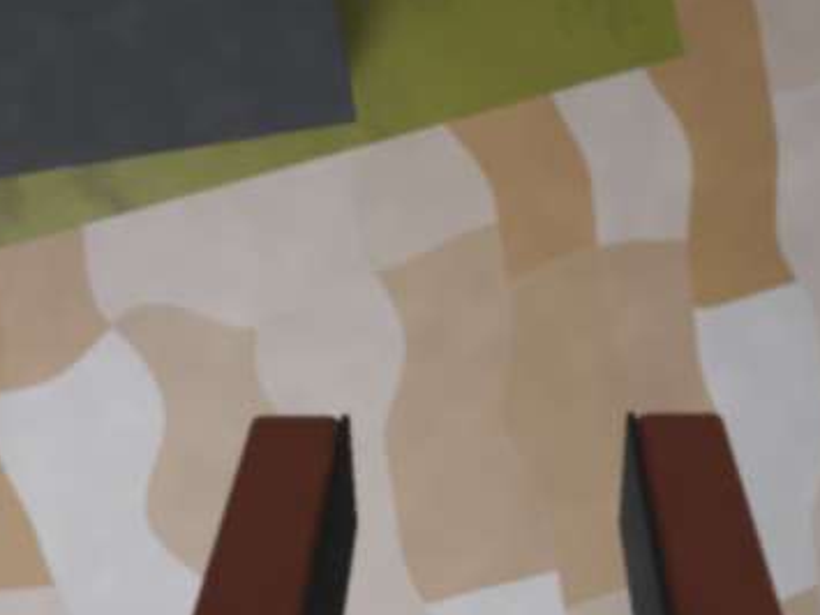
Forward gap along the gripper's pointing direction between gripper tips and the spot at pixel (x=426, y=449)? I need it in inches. ~12.7 in
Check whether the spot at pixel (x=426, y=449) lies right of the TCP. no
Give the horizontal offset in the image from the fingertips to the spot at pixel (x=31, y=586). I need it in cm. left by 21.0 cm
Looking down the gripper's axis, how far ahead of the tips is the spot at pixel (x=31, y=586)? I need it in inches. ~10.5 in
